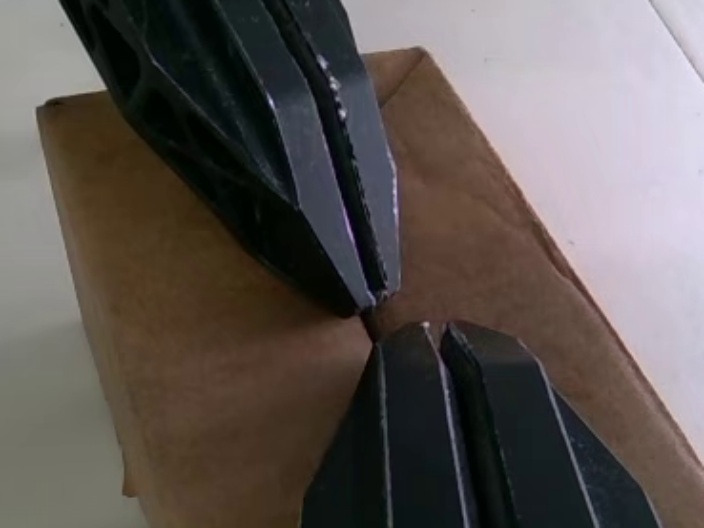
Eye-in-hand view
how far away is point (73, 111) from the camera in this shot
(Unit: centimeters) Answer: Roughly 11.6 cm.
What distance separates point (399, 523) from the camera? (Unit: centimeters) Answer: 6.1 cm.
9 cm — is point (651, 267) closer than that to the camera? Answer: No.
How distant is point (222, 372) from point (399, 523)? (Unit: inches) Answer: ~1.7 in
